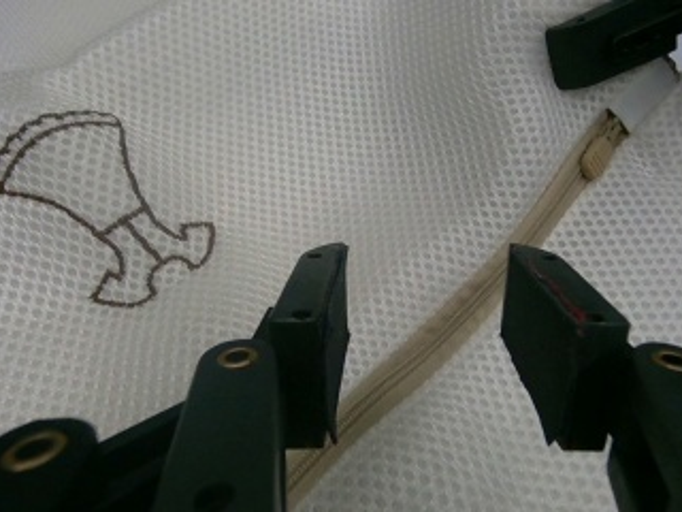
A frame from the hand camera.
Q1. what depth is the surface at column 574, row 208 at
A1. About 172 mm.

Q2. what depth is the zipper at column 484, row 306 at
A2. About 161 mm.

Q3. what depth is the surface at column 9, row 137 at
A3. About 177 mm.

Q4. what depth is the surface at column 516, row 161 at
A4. About 177 mm.

